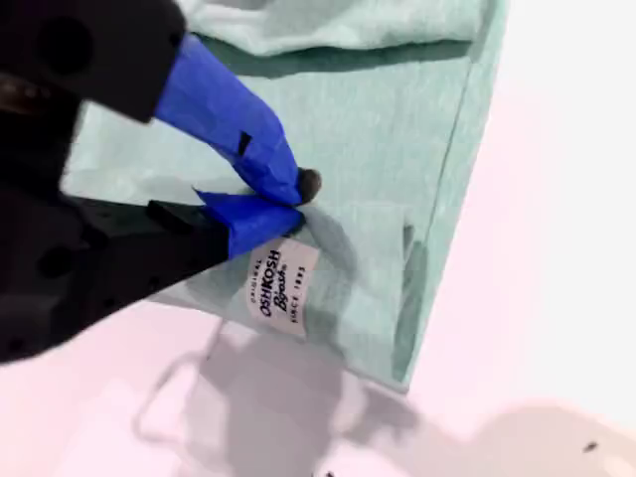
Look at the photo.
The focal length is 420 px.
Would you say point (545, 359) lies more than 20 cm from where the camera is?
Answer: No.
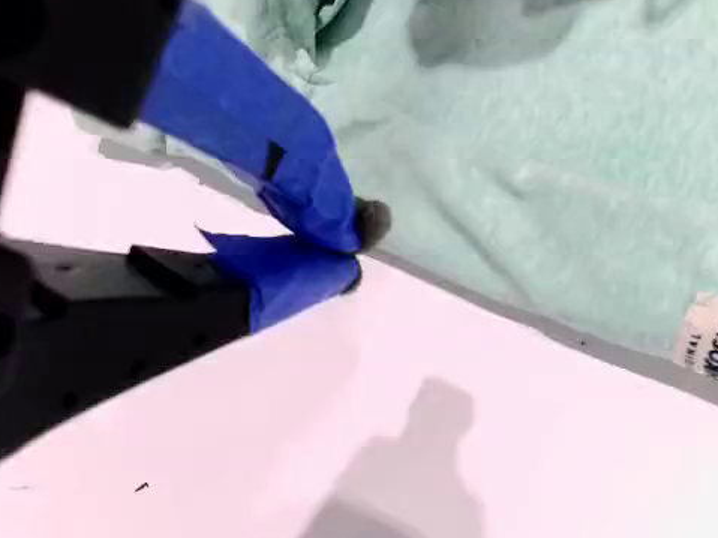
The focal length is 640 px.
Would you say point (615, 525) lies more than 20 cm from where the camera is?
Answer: No.
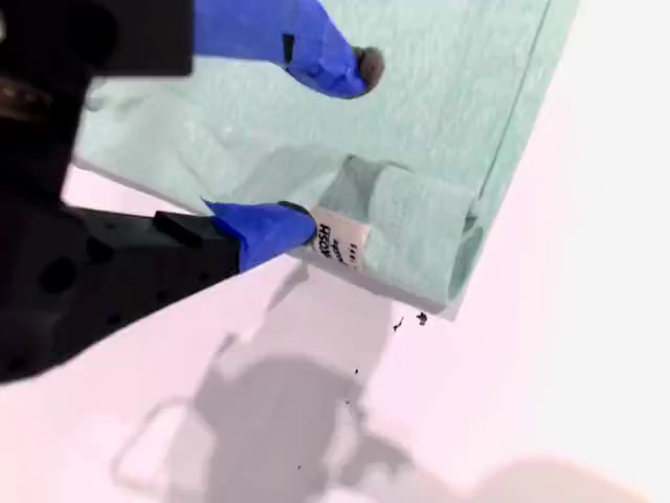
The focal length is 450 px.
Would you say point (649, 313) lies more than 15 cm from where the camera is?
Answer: No.
